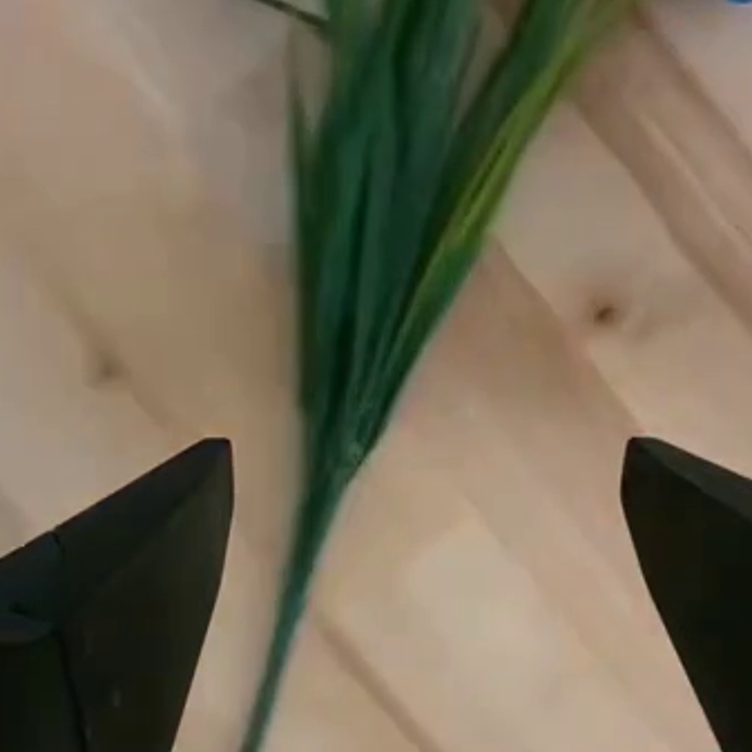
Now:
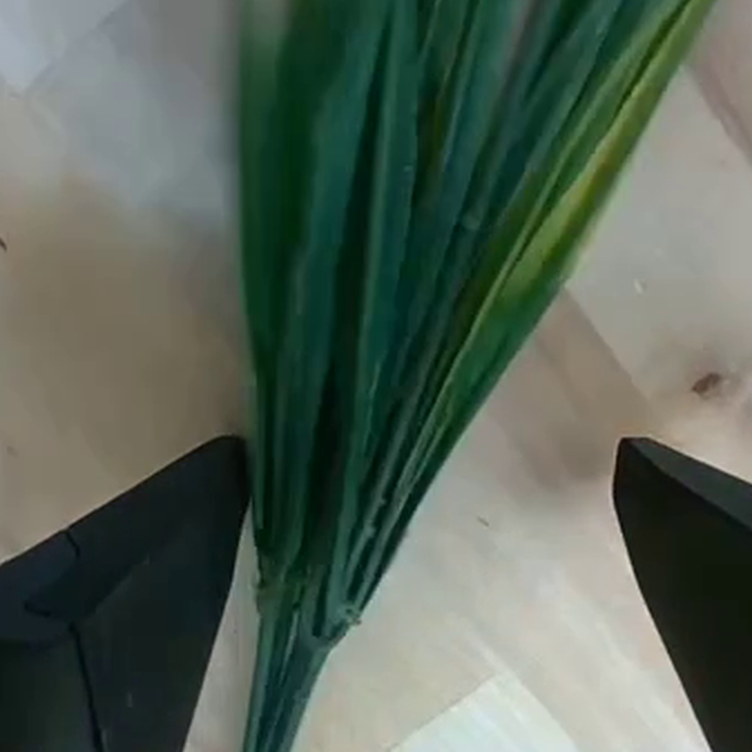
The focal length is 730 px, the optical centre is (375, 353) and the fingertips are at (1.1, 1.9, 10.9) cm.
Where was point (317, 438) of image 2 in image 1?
[338, 345]
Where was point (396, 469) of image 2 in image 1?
[382, 364]
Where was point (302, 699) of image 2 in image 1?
[332, 510]
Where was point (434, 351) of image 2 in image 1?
[403, 289]
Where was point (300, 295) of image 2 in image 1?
[335, 252]
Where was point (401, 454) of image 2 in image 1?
[385, 353]
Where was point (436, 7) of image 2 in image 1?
[409, 99]
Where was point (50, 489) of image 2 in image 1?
[183, 382]
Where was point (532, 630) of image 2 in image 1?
[494, 486]
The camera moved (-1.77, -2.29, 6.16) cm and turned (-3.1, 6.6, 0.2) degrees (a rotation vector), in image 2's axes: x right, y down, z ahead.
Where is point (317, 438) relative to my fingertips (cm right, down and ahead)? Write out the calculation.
Match in image 1: (338, 345)
Lens distortion: small
Corrected for the turn = (338, 345) rotated by (3.1, -6.6, -0.2) degrees = (253, 305)
Shift in y = 305 - 438 = -133 px
Pixels from centre = 305 - 353 = -48 px
Depth = (focal length * move down - pixels from centre * move ahead) / shift = (730 * (-2.29) - (-48) * 6.16) / (-133) = (-1671.7 - (-295.68)) / (-133) = -1376.02 / (-133) = 10.3 cm
Right of the camera = (x - centre x) * depth / focal length = (317 - 375) * 10.3 / 730 = -0.8 cm
Down from the camera = (y - centre y) * depth / focal length = (438 - 353) * 10.3 / 730 = 1.2 cm
From the fingertips = (right, down, depth) - fingertips = (-0.8, 1.2, 10.3) - (1.1, 1.9, 10.9) = (-1.9, -0.7, -0.6) cm
Is that point where the fingertips would close? yes
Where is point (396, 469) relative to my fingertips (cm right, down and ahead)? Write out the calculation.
Match in image 1: (382, 364)
Lens distortion: small
Corrected for the turn = (382, 364) rotated by (3.1, -6.6, -0.2) degrees = (298, 325)
Shift in y = 325 - 469 = -144 px
Pixels from centre = 325 - 353 = -28 px
Depth = (focal length * move down - pixels from centre * move ahead) / shift = (730 * (-2.29) - (-28) * 6.16) / (-144) = (-1671.7 - (-172.48)) / (-144) = -1499.22 / (-144) = 10.4 cm
Right of the camera = (x - centre x) * depth / focal length = (396 - 375) * 10.4 / 730 = 0.3 cm
Down from the camera = (y - centre y) * depth / focal length = (469 - 353) * 10.4 / 730 = 1.7 cm
From the fingertips = (right, down, depth) - fingertips = (0.3, 1.7, 10.4) - (1.1, 1.9, 10.9) = (-0.8, -0.2, -0.5) cm
Is that point where the fingertips would close? yes
